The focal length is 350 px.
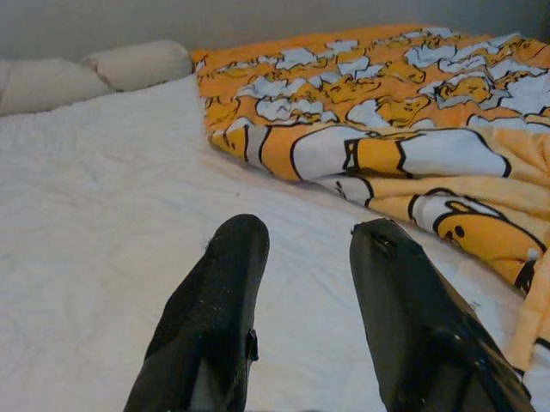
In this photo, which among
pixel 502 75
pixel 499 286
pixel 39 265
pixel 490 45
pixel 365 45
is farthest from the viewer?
pixel 365 45

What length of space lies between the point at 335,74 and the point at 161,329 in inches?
35.94

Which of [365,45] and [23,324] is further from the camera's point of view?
[365,45]

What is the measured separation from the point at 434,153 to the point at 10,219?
2.009ft

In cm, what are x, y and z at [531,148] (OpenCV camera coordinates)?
(30.1, -7.2, 41.4)

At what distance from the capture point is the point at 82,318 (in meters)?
0.363

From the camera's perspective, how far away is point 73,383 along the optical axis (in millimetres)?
308

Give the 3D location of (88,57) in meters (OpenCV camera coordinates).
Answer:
(-0.565, -0.450, 1.027)

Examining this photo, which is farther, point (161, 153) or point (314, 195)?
point (161, 153)

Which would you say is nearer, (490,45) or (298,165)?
(298,165)

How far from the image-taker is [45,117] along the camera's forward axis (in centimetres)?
89.3

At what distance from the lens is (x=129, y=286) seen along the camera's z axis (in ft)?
1.286

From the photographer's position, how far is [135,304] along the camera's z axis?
14.59 inches

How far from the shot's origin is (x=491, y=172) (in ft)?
1.287

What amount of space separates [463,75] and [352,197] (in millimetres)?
518

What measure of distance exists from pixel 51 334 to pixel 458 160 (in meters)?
0.478

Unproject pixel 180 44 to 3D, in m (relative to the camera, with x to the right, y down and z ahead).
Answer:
(-0.312, -0.522, 1.095)

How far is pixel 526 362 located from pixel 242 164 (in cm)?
44.3

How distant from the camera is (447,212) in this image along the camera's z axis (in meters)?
0.368

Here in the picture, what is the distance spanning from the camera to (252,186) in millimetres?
524

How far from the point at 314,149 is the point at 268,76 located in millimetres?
531

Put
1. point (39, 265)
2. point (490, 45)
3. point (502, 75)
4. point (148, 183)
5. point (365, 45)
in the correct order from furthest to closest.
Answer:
point (365, 45) → point (490, 45) → point (502, 75) → point (148, 183) → point (39, 265)

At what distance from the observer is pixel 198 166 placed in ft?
1.962
